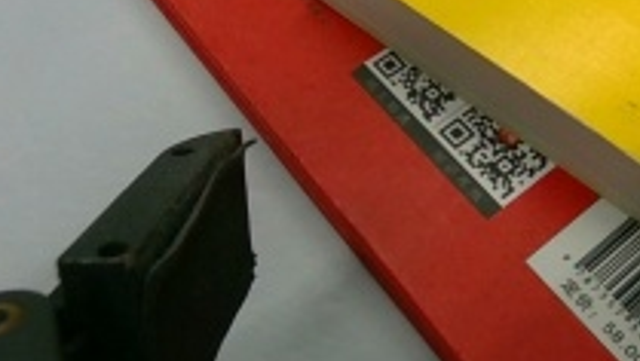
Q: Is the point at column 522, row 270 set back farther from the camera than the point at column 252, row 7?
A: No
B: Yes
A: A
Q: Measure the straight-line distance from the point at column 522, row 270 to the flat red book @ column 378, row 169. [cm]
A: 3.2 cm
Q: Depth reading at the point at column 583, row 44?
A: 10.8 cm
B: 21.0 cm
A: A
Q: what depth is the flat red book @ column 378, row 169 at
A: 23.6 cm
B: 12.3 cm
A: B
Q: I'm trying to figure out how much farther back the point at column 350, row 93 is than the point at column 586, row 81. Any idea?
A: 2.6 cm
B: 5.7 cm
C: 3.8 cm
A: A
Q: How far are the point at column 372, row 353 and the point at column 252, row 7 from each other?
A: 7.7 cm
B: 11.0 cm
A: A
